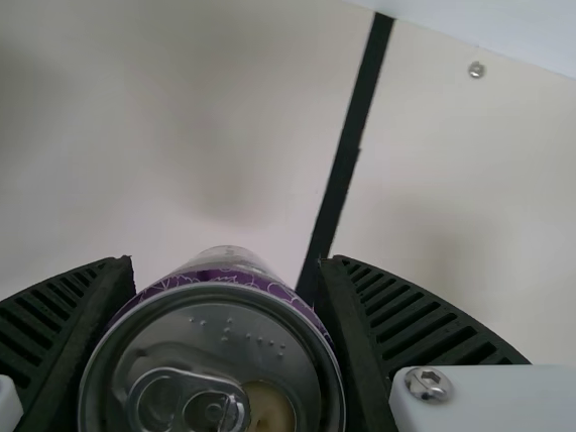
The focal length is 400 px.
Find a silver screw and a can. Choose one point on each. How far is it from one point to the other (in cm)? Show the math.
Silver screw: at (427, 383), depth ≈ 6.3 cm
Can: at (211, 384), depth ≈ 7.5 cm
Difference in the image plane ≈ 3.6 cm
Depth difference = 7.5 − 6.3 = 1.2 cm
Total distance = √(difference in the image plane² + depth difference²) = √(3.6² + 1.2²) = 3.8 cm
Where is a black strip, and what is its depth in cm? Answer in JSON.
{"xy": [346, 156], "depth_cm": 32.9}
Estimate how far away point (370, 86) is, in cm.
33.0
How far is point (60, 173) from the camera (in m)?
0.318
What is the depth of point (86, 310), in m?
0.091
